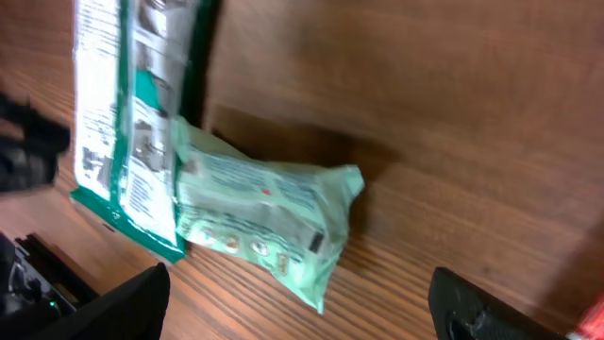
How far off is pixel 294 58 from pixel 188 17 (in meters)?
0.070

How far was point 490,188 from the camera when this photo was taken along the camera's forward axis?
0.425 ft

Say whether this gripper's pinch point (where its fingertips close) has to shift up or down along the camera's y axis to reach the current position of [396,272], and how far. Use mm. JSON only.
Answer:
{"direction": "down", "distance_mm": 19}

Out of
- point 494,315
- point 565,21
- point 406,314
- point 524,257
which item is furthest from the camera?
point 406,314

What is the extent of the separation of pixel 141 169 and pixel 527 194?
0.766 ft

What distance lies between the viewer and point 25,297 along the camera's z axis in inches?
15.76

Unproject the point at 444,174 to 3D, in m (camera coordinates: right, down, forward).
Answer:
(0.065, 0.002, 0.138)

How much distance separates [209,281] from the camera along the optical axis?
24.4 cm

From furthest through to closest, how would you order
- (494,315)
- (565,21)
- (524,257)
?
(524,257), (565,21), (494,315)

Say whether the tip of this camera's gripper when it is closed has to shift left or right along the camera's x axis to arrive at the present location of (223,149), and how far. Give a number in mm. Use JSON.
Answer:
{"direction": "left", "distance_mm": 44}

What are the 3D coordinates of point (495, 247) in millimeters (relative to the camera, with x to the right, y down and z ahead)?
(87, 35, 134)

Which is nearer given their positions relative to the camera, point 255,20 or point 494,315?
point 494,315

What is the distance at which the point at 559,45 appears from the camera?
0.109 metres

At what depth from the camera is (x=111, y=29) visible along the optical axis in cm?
21.4

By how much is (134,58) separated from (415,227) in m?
0.204

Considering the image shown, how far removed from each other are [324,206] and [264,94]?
2.94 inches

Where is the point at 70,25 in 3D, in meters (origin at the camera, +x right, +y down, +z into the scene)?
(-0.197, -0.125, 0.262)

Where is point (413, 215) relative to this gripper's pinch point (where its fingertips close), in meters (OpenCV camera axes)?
(0.056, -0.012, 0.054)

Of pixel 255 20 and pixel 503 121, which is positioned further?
pixel 255 20

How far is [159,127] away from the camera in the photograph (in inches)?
7.91

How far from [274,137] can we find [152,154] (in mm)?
94

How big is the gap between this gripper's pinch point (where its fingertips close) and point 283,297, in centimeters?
12.3

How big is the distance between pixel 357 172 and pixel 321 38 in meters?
0.069

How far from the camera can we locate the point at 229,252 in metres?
0.182

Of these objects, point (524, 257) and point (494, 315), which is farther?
point (524, 257)

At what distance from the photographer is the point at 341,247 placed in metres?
0.156

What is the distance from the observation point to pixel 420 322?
0.160 meters
